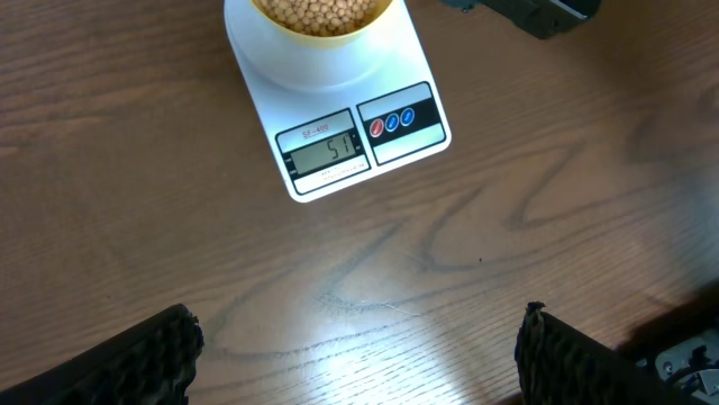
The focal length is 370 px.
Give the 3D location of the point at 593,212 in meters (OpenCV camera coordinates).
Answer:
(0.226, 0.009, 0.354)

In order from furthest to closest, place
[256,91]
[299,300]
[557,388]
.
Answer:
1. [299,300]
2. [256,91]
3. [557,388]

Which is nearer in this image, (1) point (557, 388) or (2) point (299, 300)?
(1) point (557, 388)

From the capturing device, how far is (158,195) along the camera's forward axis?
312mm

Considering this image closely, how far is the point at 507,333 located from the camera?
0.34 m

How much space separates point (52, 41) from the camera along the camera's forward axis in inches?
12.03

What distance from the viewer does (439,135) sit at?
0.32 m

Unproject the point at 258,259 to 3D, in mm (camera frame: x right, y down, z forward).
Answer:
(-90, 49, 319)

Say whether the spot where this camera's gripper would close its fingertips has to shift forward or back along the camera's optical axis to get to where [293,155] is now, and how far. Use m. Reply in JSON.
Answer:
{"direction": "forward", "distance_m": 0.210}

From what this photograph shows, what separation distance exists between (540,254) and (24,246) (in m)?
0.45

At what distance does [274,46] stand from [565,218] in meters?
0.31

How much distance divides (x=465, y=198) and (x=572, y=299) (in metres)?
0.14

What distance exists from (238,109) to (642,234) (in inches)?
15.95

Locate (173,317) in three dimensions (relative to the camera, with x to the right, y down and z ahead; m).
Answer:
(-0.048, 0.029, 0.092)

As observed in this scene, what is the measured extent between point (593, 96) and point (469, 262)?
207 mm

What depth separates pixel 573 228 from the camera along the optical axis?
13.83 inches

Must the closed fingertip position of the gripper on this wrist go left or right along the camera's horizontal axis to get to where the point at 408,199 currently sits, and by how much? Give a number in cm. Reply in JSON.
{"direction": "right", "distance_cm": 4.3}

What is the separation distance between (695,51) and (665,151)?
0.11 m

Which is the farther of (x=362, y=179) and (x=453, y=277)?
(x=453, y=277)

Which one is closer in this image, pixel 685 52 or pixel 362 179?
pixel 362 179

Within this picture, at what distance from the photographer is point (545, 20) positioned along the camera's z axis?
0.470 feet

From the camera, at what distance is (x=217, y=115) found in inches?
12.54

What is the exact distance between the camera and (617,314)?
35.5cm

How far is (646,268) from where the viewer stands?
0.36 meters

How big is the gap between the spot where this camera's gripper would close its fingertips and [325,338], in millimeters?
246

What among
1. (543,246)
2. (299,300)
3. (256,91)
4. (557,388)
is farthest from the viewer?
(543,246)

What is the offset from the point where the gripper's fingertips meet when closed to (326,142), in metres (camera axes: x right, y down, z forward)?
(-0.029, -0.085, 0.214)
